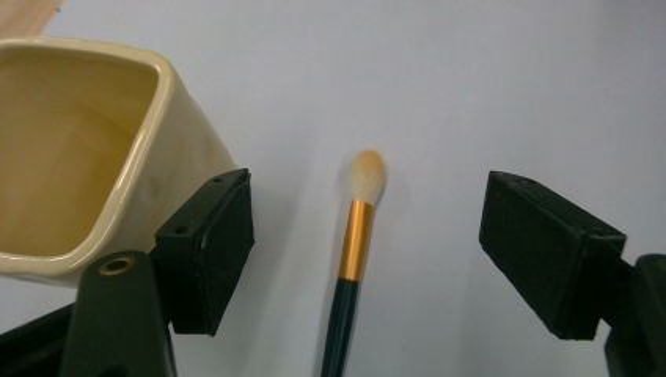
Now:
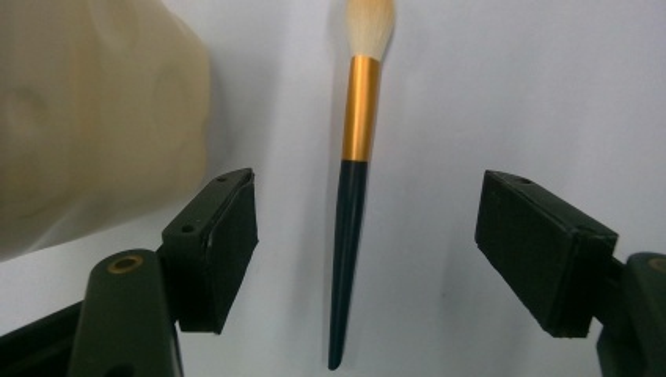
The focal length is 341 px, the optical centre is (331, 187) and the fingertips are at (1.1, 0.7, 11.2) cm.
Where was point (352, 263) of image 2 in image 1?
out of view
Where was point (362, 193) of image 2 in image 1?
[352, 307]
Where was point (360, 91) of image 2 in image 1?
[356, 226]
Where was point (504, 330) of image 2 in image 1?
out of view
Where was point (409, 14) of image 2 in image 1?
[397, 178]
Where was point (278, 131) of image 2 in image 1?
[289, 251]
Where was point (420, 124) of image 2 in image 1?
[404, 258]
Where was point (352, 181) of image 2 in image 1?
[345, 295]
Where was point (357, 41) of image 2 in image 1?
[356, 190]
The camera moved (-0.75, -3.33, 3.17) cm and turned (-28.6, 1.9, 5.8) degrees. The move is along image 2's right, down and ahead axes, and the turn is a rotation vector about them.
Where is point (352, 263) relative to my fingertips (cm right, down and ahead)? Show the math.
In image 1: out of view, so can't triangulate
Depth by eye ≈ 16.4 cm
Right of the camera = (x − centre x) × depth / focal length = (352 − 331) × 16.4 / 341 = 1.0 cm
Down from the camera = (y − centre y) × depth / focal length = (263 − 187) × 16.4 / 341 = 3.7 cm
From the fingertips = (right, down, depth) − fingertips = (1.0, 3.7, 16.4) − (1.1, 0.7, 11.2) = (-0.1, 3.0, 5.2) cm
Between the fingers? no
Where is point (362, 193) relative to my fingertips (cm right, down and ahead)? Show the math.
In image 1: (352, 307)
Lens distortion: small
With the camera's turn undone = (352, 307) rotated by (28.6, -1.9, -5.8) degrees = (343, 130)
Parallax in y = 130 − 193 = -63 px
Pixels from centre = 130 − 187 = -57 px
Depth = (focal length × move down − pixels from centre × move ahead) / parallax = (341 × (-3.33) − (-57) × 3.17) / (-63) = (-1135.53 − (-180.69)) / (-63) = -954.84 / (-63) = 15.2 cm
Right of the camera = (x − centre x) × depth / focal length = (362 − 331) × 15.2 / 341 = 1.4 cm
Down from the camera = (y − centre y) × depth / focal length = (193 − 187) × 15.2 / 341 = 0.3 cm
From the fingertips = (right, down, depth) − fingertips = (1.4, 0.3, 15.2) − (1.1, 0.7, 11.2) = (0.3, -0.4, 4.0) cm
Between the fingers? no
